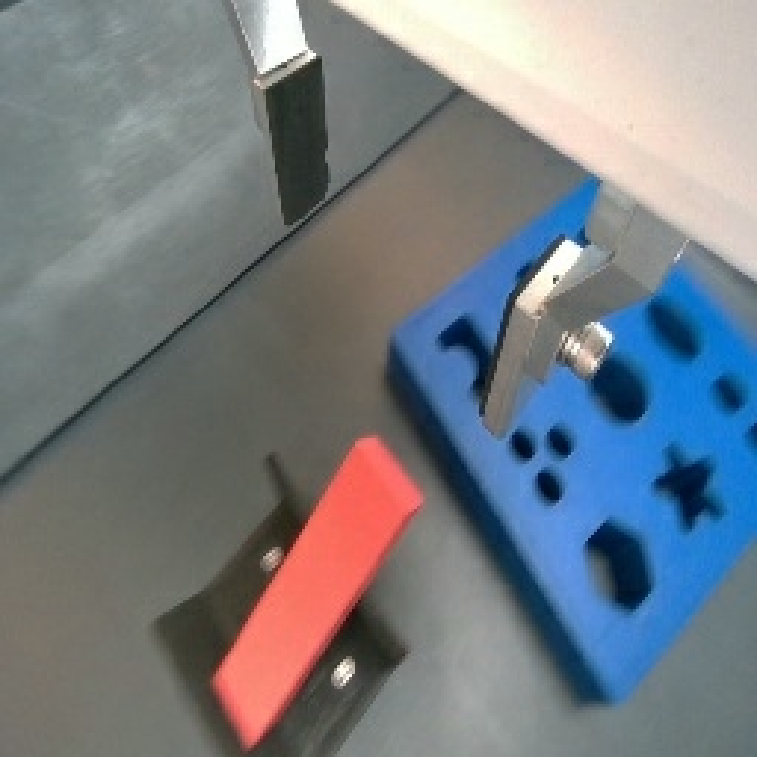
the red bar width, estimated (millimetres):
44
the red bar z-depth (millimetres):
243
